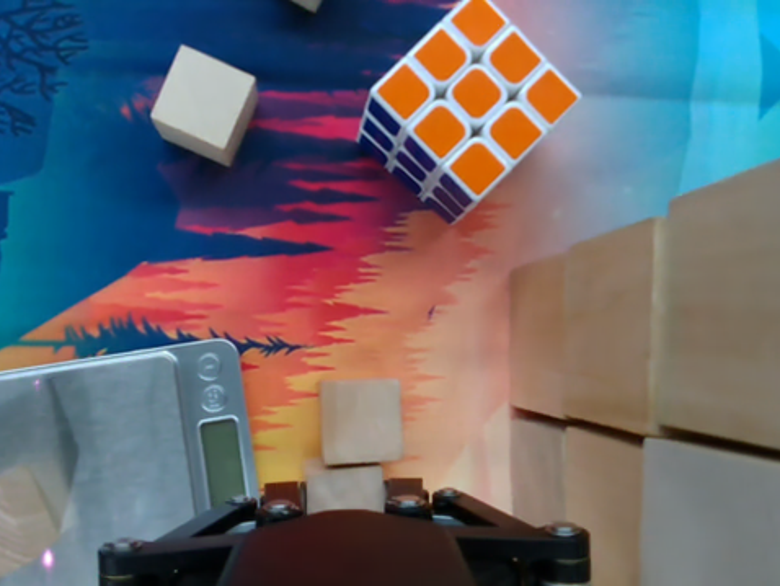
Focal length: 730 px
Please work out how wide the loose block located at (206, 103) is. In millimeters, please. Best guess: 34 millimeters.
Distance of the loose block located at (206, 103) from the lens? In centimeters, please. Depth: 28 centimeters.
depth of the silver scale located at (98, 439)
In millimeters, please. Approximately 283 millimeters.
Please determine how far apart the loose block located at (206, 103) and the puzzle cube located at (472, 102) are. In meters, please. Around 0.10 meters.
